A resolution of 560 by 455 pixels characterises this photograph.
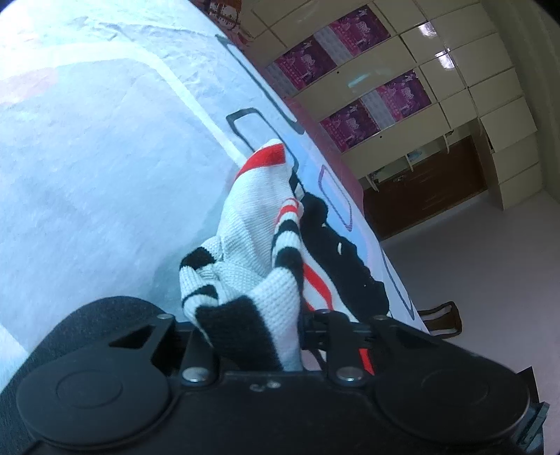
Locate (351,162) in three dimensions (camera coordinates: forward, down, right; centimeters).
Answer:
(245.2, -75.6, 77.5)

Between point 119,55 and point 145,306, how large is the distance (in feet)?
0.621

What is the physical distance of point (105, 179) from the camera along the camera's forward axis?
10.9 centimetres

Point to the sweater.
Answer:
(256, 245)

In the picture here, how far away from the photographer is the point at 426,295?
241.2cm

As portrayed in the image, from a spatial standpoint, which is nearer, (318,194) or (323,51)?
(318,194)

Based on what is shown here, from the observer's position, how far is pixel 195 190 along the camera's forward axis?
0.529 ft

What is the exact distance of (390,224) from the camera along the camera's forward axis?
3.281 metres

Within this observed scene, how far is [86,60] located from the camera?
0.366ft

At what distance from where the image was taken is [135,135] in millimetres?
135

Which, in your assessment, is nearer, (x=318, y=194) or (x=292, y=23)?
(x=318, y=194)

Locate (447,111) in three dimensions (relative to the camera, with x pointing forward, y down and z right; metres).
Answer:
(1.854, -1.204, 1.659)

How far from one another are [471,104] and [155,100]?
2789 millimetres

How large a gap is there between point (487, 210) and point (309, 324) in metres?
3.619

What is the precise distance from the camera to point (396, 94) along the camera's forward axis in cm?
192.5

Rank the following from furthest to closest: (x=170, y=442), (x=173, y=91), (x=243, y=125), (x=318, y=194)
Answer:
1. (x=318, y=194)
2. (x=243, y=125)
3. (x=173, y=91)
4. (x=170, y=442)

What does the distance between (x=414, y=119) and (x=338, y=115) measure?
751 millimetres

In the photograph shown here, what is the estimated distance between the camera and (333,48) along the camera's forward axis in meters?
1.798
